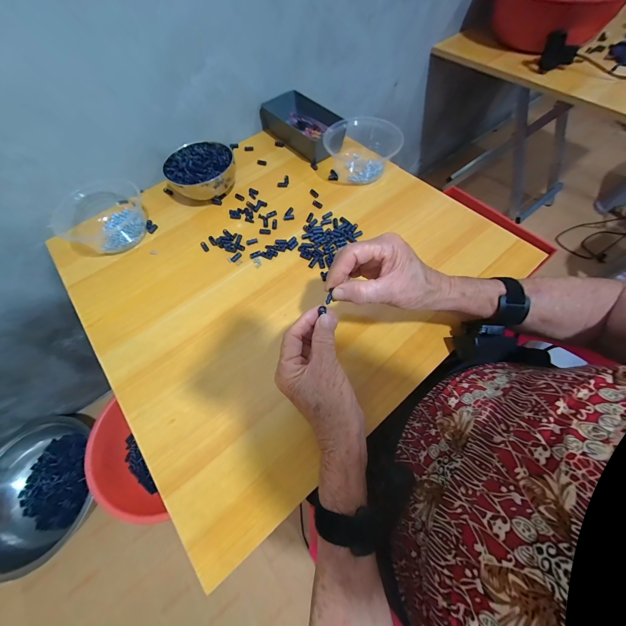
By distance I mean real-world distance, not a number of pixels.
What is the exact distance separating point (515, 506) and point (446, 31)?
1092 mm

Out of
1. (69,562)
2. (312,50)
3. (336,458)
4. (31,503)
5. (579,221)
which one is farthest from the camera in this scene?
(579,221)

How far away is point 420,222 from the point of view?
45.3cm

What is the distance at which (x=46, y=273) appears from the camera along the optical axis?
50.5cm

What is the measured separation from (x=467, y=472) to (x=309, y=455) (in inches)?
6.15

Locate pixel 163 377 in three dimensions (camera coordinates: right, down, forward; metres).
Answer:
(-0.197, 0.084, 0.347)

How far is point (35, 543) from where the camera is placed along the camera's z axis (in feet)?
2.145

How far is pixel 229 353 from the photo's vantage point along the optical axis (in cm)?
35.9

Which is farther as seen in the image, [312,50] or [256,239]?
[312,50]

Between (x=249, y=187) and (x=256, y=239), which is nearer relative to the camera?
(x=256, y=239)

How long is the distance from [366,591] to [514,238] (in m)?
0.483

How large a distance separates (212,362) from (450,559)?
0.312 m

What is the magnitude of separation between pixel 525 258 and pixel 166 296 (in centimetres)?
55.2

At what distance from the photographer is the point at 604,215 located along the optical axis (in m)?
1.028

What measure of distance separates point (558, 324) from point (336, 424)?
27.2 centimetres

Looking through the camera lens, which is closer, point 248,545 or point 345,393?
point 345,393

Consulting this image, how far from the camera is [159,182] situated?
523 mm

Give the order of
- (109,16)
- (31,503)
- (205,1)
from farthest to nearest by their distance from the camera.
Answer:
(31,503) > (205,1) > (109,16)

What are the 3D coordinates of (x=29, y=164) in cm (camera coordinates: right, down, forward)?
(-42.0, -21.9, 39.2)

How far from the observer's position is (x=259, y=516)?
27.4cm

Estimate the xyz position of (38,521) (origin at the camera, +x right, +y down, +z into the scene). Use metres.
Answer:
(-0.706, 0.538, 0.681)

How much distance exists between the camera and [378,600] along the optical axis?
8.18 inches

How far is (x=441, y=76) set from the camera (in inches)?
35.70
